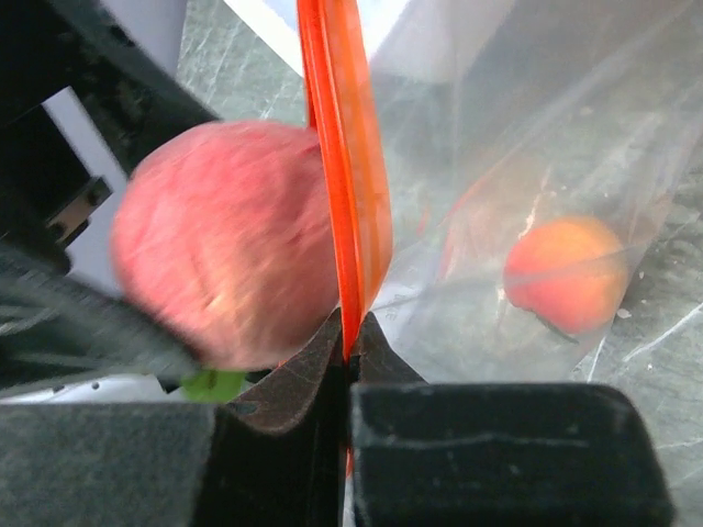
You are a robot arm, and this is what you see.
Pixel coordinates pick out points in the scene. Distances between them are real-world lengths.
How far is it from the point at 368,469 over to the point at 98,32?
=> 17.6 centimetres
Can you tell how far the point at 634,305 is from the camera?
=> 30.9 centimetres
Please tell me the depth of the point at 196,311 as seen from the camera.
=> 11.7 centimetres
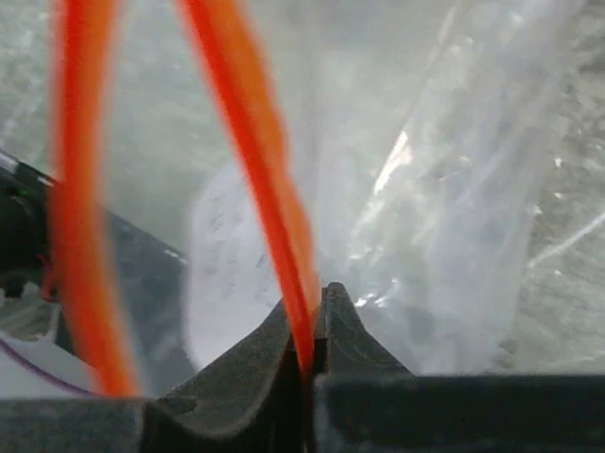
How far is it from the point at 113,306 over to the point at 182,31?
=> 20.7 centimetres
Can you tell how far the point at 406,18 is from the camera?
=> 32.1 centimetres
Please tell me the depth of the point at 239,374 as seen from the camera.
=> 8.7 centimetres
